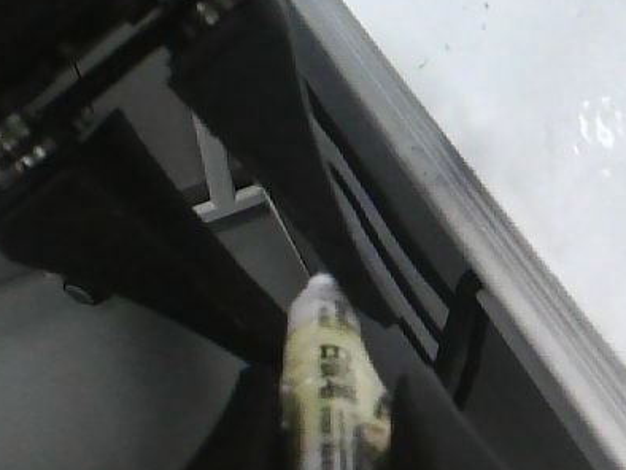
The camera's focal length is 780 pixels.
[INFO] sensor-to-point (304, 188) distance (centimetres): 16.0
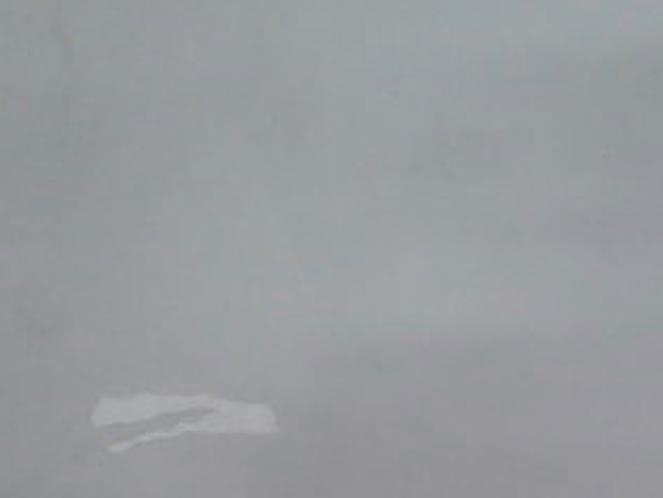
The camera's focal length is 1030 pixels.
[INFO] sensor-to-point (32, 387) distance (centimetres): 28.1
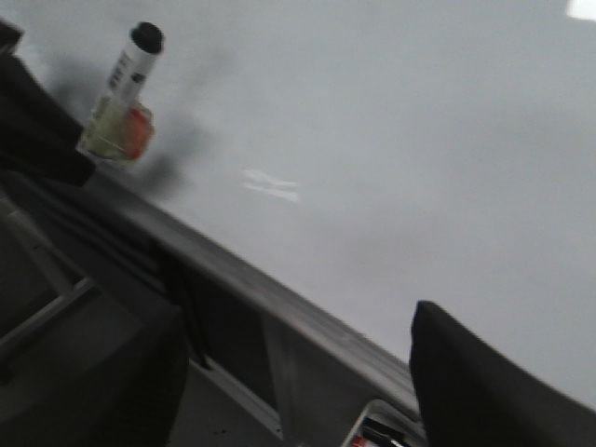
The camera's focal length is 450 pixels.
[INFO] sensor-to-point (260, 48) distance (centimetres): 28.3
